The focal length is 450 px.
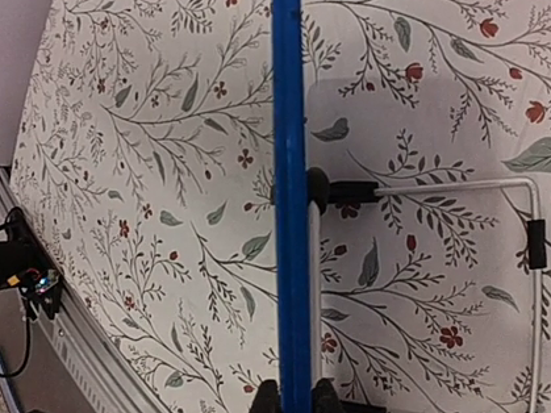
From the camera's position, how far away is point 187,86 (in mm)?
375

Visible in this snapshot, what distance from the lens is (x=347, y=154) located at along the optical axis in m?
0.283

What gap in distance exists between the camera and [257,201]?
0.331m

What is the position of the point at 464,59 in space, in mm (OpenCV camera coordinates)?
(109, -83, 232)

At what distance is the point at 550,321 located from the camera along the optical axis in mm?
209

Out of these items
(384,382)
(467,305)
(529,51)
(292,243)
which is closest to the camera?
(292,243)

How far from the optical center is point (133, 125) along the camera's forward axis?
0.426m

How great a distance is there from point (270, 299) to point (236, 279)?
35 mm

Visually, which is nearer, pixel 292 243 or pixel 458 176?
pixel 292 243

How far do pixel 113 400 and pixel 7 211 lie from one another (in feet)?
1.288

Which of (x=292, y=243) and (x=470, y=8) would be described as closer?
(x=292, y=243)

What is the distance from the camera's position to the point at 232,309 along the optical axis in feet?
1.152

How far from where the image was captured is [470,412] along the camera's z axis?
9.32 inches

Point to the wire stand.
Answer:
(530,249)

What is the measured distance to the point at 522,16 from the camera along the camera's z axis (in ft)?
0.682

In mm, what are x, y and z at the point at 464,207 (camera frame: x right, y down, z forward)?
(106, 2, 238)

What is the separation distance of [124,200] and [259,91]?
0.198 metres

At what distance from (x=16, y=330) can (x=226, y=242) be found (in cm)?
56.8
